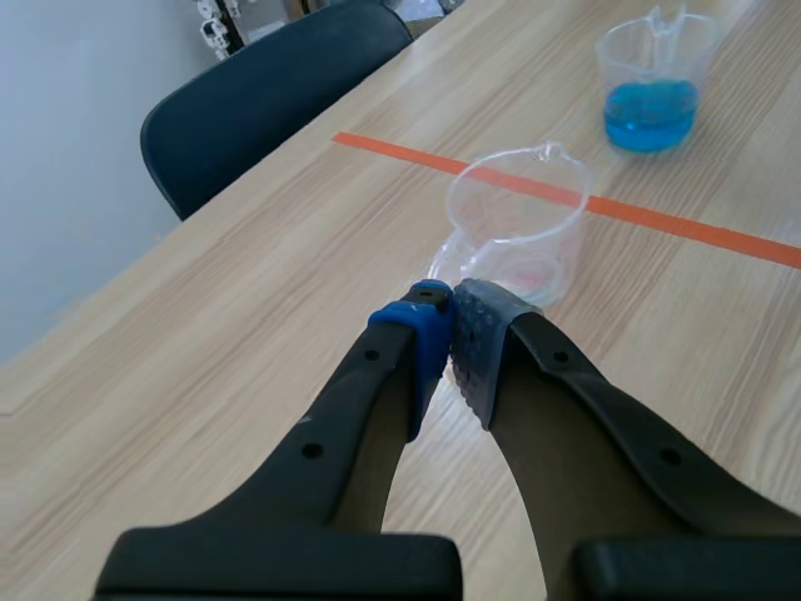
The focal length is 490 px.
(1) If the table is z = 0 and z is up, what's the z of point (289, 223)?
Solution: Its height is 0.0cm.
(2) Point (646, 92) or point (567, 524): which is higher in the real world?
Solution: Point (567, 524) is higher.
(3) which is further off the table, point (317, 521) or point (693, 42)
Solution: Point (317, 521) is higher.
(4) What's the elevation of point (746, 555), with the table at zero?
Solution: It's 23.6cm up.
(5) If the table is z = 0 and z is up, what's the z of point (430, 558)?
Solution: It's 24.2cm up.
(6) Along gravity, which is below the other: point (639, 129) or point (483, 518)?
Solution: Point (483, 518) is lower.
